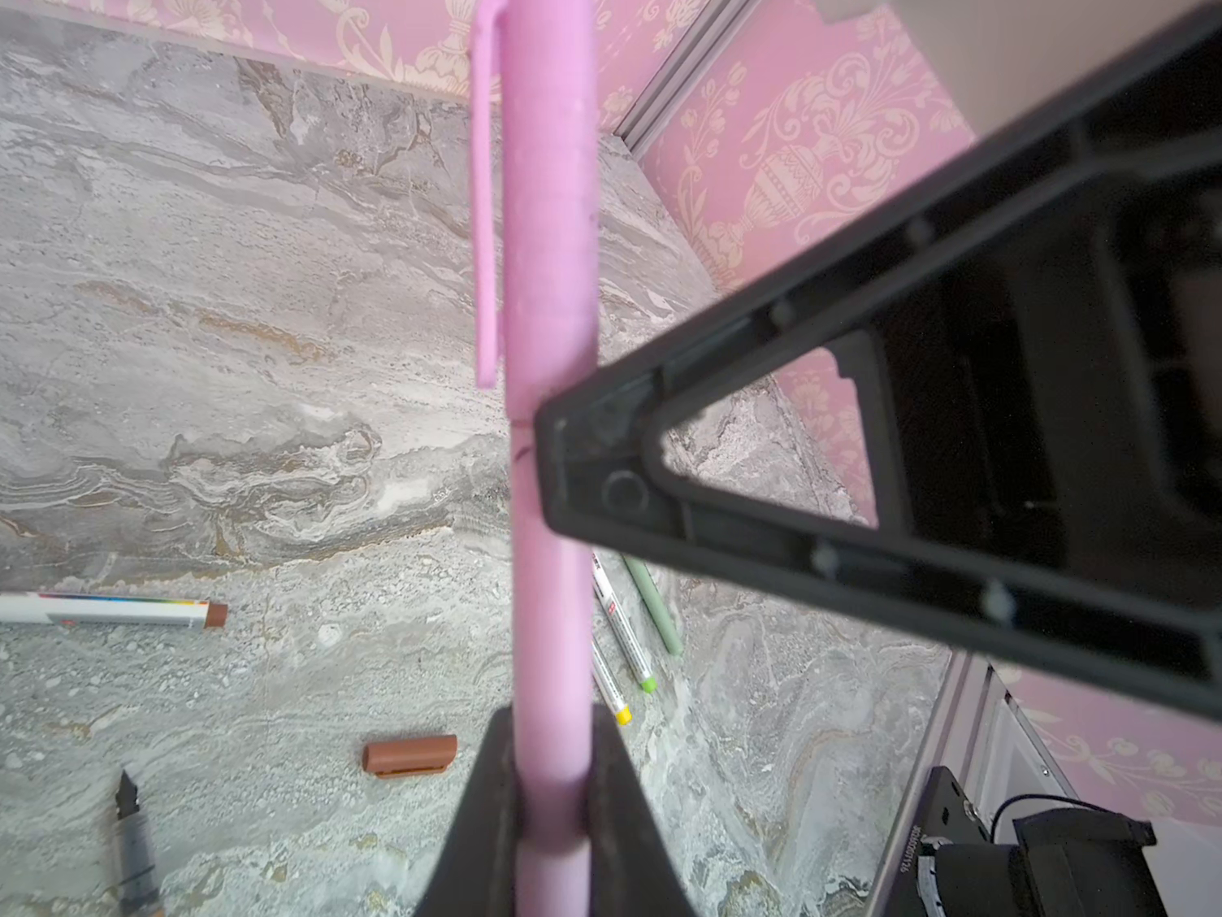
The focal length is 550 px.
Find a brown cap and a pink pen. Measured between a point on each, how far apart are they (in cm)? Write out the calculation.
Brown cap: at (424, 756), depth ≈ 25.4 cm
Pink pen: at (532, 10), depth ≈ 7.0 cm
Offset across the image ≈ 20.3 cm
Depth offset = 25.4 − 7.0 = 18.4 cm
Distance = √(offset across the image² + depth offset²) = √(20.3² + 18.4²) = 27.4 cm
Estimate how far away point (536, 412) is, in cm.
6.9
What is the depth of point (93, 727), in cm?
20.5
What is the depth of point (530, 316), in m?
0.07
